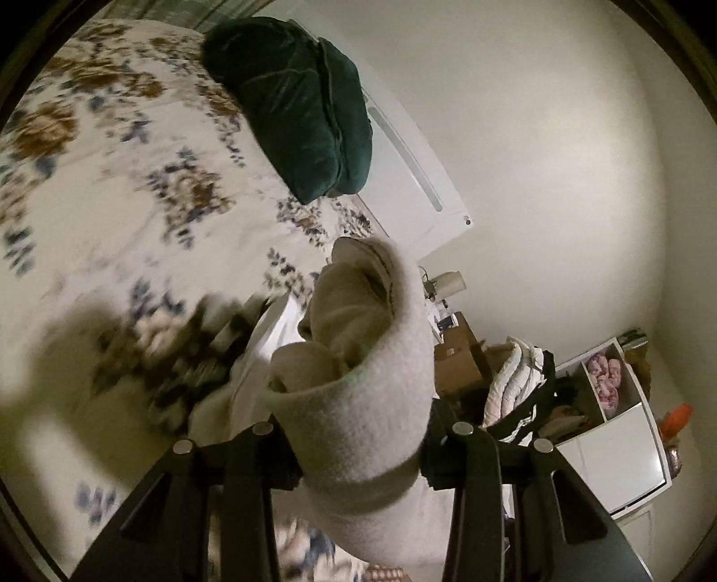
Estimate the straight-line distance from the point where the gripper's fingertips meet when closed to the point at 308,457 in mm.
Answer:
64

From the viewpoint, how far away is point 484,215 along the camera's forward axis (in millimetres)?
1510

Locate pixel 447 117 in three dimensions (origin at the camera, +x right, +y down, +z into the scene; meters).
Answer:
(0.477, -1.022, 1.202)

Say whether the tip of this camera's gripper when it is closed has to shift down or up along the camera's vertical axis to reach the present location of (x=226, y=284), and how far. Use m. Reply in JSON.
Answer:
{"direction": "up", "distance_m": 0.064}

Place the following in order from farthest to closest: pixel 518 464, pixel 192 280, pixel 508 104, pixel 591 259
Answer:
pixel 591 259, pixel 508 104, pixel 192 280, pixel 518 464

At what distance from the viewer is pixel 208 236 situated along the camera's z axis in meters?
0.437

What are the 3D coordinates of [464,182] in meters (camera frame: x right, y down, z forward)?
(0.608, -0.702, 1.414)

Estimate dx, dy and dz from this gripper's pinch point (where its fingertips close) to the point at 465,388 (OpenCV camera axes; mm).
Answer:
(773, 615, 1702)

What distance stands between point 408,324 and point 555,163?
1870 millimetres

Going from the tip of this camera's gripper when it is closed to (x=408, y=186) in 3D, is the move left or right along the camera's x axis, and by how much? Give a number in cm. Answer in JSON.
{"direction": "right", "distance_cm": 26.5}

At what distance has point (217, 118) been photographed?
1.808 ft

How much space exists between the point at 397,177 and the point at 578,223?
1.335 m

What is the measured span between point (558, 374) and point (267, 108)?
3111 millimetres

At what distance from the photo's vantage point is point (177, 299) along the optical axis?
343 millimetres

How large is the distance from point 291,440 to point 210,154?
26.29 inches

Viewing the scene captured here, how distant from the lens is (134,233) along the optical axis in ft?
0.971

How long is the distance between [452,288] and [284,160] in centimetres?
140.2

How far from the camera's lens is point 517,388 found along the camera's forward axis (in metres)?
1.505

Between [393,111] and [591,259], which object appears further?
[591,259]

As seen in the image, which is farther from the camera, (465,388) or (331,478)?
(465,388)

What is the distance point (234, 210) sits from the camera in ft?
1.715

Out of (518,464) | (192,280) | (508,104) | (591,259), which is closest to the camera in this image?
(518,464)

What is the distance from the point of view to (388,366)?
68mm

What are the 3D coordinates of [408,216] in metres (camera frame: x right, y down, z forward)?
(0.276, -0.499, 1.516)

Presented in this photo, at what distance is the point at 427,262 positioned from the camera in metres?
1.757

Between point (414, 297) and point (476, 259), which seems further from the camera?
point (476, 259)
